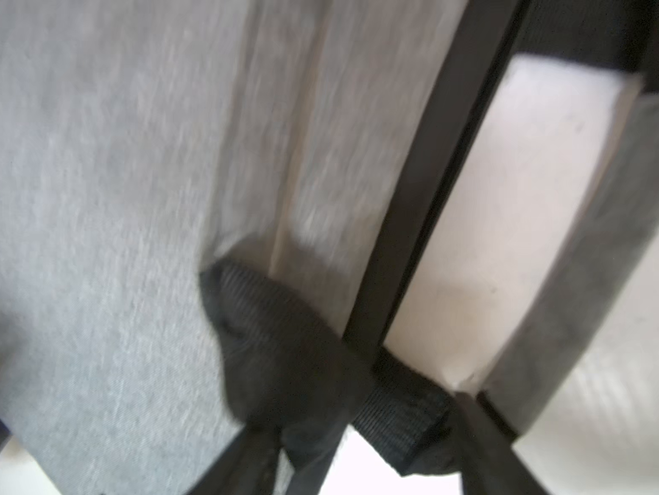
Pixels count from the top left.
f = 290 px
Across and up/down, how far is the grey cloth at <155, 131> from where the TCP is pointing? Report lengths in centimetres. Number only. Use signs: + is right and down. [-7.0, -7.9]
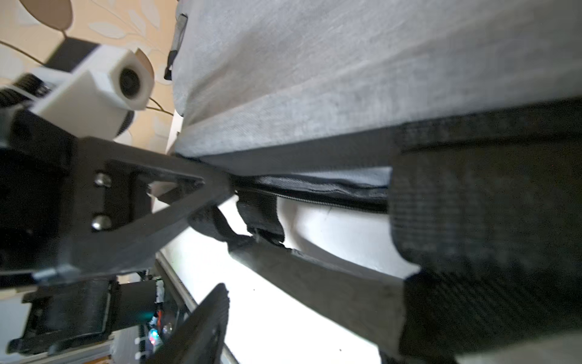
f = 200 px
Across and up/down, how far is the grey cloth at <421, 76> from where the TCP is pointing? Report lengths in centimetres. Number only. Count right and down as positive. [3.2, -8.7]
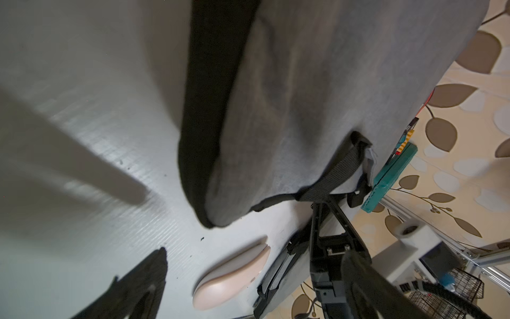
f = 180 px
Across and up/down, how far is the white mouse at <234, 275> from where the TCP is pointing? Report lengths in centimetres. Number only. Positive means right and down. [-2.2, 10.7]
